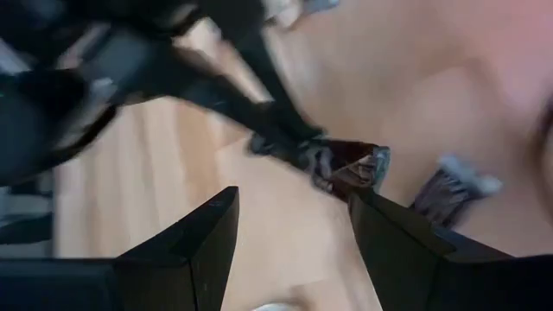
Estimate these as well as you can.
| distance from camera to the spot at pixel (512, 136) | 164 mm. |
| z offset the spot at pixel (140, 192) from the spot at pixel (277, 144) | 178 mm. |
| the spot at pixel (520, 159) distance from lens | 161 mm. |
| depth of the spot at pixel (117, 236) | 314 mm. |
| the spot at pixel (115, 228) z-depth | 318 mm. |
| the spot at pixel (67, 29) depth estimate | 100 mm. |
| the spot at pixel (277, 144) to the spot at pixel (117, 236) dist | 274 mm. |
